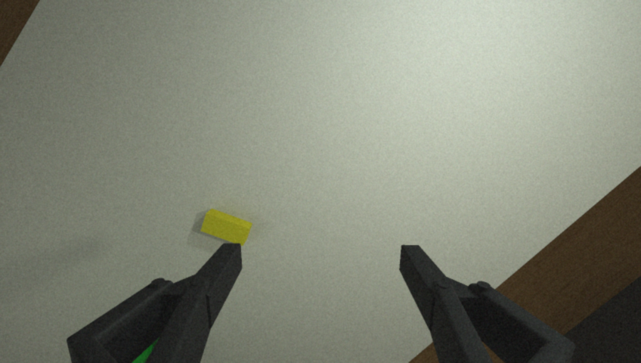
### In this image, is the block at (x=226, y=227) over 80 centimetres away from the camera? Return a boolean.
false

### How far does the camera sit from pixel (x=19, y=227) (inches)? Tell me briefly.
Pixel (x=19, y=227) is at a depth of 19.3 inches.

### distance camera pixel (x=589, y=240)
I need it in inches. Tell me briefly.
The depth of pixel (x=589, y=240) is 58.1 inches.

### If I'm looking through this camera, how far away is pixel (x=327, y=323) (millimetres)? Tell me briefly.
Measured from the camera, pixel (x=327, y=323) is 521 millimetres away.

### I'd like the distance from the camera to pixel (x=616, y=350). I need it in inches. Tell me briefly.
Along the camera's viewing axis, pixel (x=616, y=350) is 54.6 inches out.

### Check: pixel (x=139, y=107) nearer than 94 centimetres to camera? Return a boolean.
true

